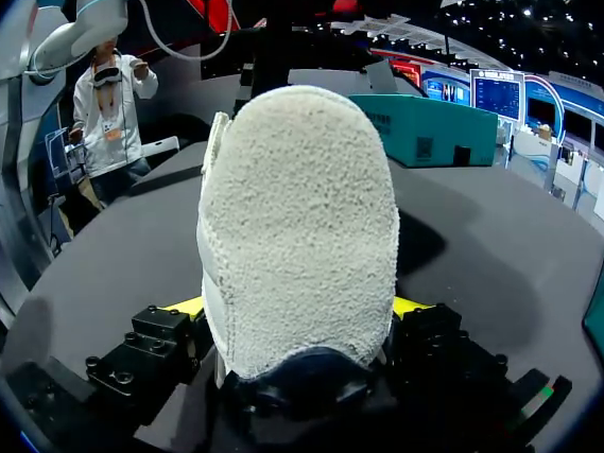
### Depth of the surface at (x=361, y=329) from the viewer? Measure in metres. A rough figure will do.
It's roughly 0.06 m from the lens.

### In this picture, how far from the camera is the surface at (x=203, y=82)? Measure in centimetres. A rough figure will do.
I'd say 198 cm.

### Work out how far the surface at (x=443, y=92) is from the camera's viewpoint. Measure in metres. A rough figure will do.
4.79 m from the camera.

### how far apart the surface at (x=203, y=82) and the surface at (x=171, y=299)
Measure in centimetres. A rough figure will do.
268 cm

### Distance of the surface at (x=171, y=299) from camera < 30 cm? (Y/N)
Y

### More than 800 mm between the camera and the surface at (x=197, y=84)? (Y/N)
Y

